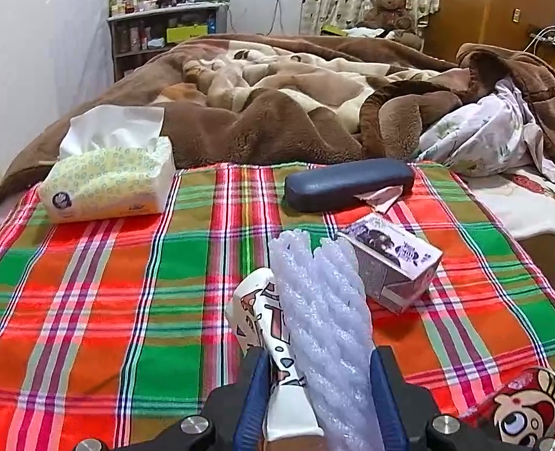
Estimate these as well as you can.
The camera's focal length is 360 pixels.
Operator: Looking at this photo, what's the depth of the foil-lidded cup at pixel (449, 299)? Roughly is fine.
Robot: Foil-lidded cup not found
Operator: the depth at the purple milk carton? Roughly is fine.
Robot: About 9 inches
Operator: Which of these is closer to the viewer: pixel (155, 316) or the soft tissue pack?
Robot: Pixel (155, 316)
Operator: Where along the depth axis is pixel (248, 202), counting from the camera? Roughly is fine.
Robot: About 14 inches
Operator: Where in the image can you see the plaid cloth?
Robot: (91, 321)
